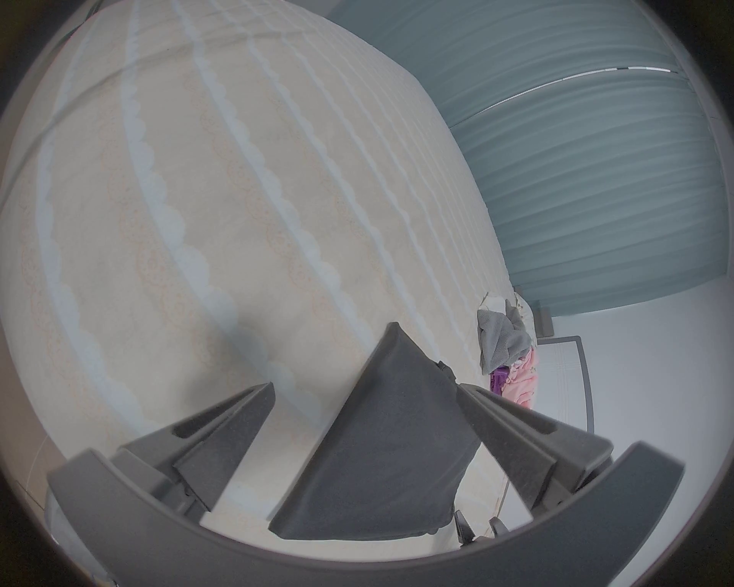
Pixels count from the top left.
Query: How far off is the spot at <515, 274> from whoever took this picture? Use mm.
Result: 1389 mm
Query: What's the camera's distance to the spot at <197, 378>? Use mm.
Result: 81 mm
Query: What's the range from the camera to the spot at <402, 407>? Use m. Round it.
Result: 0.18 m
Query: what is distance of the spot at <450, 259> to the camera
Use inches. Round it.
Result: 14 in
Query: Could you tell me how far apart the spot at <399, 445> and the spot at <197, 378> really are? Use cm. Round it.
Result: 18 cm
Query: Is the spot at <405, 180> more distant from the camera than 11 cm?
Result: yep
